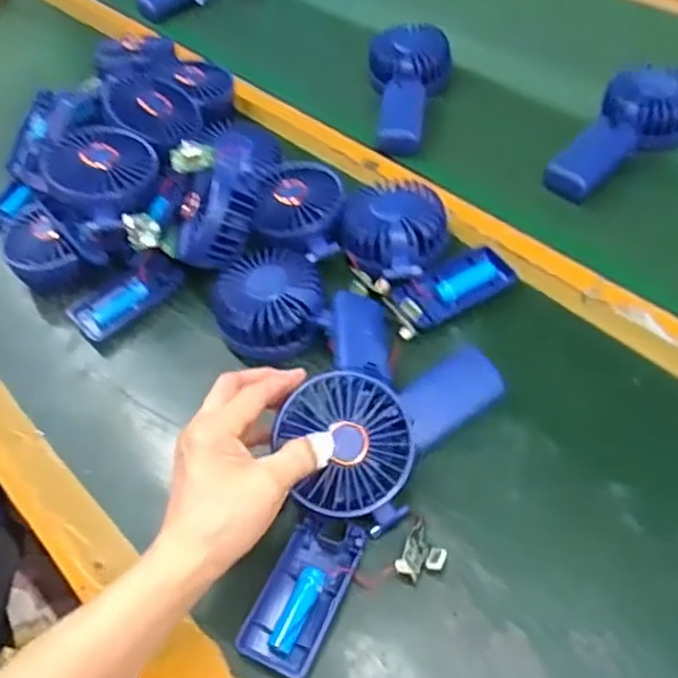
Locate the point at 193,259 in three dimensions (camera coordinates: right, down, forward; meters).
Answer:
(-0.116, -0.063, 0.561)

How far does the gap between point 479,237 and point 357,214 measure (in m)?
0.10

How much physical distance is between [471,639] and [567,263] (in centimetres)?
30.6

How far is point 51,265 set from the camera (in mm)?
589

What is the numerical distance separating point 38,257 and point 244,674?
390 mm

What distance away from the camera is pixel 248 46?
103.3cm

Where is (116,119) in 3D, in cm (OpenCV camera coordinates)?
(-19.8, -19.6, 62.7)

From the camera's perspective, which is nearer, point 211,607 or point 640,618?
point 640,618

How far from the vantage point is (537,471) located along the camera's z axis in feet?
1.51

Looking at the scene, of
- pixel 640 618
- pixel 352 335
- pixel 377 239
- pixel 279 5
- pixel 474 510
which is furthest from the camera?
pixel 279 5

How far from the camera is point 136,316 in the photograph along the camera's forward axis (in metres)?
0.58

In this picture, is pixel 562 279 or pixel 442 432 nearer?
pixel 442 432

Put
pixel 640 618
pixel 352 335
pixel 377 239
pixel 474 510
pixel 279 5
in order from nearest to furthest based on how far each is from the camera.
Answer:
1. pixel 640 618
2. pixel 474 510
3. pixel 352 335
4. pixel 377 239
5. pixel 279 5

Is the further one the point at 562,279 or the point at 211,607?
the point at 562,279

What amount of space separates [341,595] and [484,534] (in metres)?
0.10

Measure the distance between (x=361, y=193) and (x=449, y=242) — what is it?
8.4 centimetres

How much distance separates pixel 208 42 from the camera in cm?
101.0

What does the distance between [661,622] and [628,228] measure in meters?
0.41

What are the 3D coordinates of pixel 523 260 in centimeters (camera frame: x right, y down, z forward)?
(15.0, -6.4, 57.1)

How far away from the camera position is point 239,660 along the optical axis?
405mm

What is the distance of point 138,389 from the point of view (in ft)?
1.90

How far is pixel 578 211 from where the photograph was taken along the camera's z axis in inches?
28.33

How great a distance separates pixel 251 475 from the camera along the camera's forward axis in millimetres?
373
